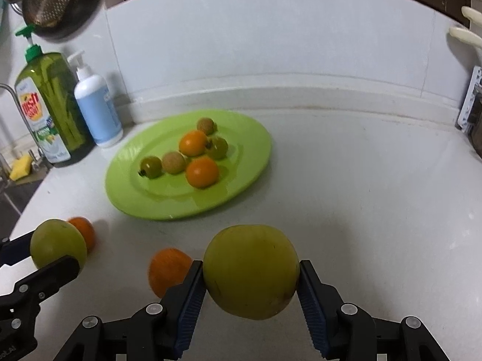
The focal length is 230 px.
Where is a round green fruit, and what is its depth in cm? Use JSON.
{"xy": [250, 264], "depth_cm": 9.7}
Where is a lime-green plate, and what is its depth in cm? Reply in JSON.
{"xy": [166, 197], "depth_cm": 23.9}
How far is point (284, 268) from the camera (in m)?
0.100
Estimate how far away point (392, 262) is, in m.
0.175
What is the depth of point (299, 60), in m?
0.321
